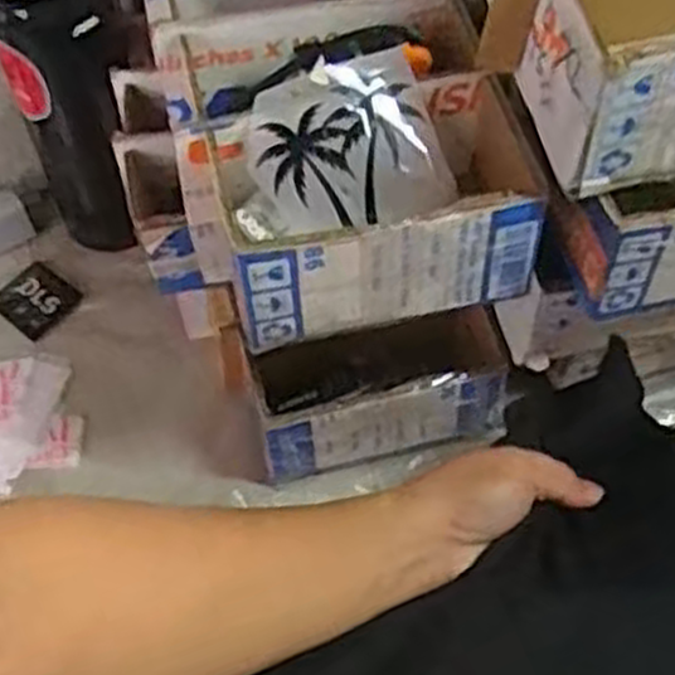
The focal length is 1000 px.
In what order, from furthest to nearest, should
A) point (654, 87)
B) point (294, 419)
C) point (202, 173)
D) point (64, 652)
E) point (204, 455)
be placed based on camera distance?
point (204, 455) > point (294, 419) > point (202, 173) > point (654, 87) > point (64, 652)

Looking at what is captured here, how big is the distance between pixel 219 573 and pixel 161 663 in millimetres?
42

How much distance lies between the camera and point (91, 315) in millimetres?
752

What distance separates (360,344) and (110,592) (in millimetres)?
340

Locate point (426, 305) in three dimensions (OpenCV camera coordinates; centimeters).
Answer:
(4.5, -1.6, 51.3)

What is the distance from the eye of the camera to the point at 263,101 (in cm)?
51.3

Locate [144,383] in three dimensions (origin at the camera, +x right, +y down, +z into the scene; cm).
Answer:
(-14.1, 3.4, 73.0)

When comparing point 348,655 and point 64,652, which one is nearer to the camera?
point 64,652

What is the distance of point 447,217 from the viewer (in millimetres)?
472

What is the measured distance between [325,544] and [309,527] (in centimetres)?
1.1

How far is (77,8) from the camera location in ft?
2.03

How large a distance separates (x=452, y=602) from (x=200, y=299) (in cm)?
32.6

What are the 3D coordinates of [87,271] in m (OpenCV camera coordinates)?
(-0.192, -0.050, 0.776)

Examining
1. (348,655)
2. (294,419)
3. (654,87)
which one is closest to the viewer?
(654,87)

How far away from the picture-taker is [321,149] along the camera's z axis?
0.51 m

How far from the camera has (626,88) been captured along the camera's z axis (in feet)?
1.36

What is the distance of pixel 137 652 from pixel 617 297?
0.962ft

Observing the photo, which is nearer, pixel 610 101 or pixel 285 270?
pixel 610 101

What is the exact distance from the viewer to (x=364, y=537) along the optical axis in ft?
1.53

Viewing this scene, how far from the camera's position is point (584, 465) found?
530 millimetres

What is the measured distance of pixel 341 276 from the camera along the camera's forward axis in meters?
0.48

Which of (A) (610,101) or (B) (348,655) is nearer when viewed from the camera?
(A) (610,101)

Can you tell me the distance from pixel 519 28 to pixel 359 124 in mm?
88
